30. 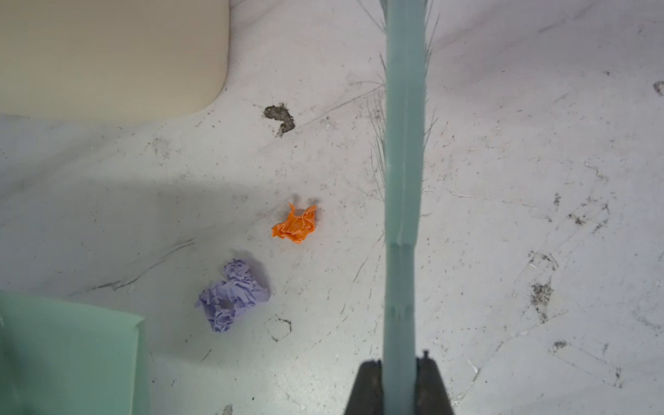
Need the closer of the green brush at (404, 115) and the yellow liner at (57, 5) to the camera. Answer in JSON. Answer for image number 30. {"answer": "green brush"}
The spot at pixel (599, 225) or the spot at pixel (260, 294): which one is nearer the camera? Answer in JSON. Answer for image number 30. {"answer": "spot at pixel (599, 225)"}
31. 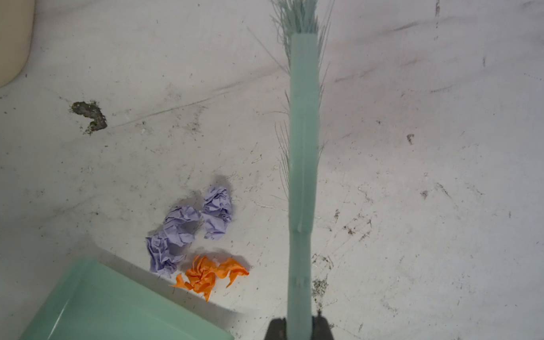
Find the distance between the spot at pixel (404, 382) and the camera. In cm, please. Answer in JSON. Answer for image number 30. {"answer_cm": 8.4}
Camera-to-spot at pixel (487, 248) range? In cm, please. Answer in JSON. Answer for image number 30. {"answer_cm": 26.5}
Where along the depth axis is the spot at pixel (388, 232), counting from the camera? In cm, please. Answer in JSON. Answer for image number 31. {"answer_cm": 25.8}
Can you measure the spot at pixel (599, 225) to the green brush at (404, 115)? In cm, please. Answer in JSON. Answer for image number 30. {"answer_cm": 23.6}
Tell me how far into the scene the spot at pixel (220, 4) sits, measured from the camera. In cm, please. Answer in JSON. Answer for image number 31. {"answer_cm": 26.6}
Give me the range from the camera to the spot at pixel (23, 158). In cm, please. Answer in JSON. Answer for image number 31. {"answer_cm": 24.7}
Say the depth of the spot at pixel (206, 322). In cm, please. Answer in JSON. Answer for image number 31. {"answer_cm": 24.4}
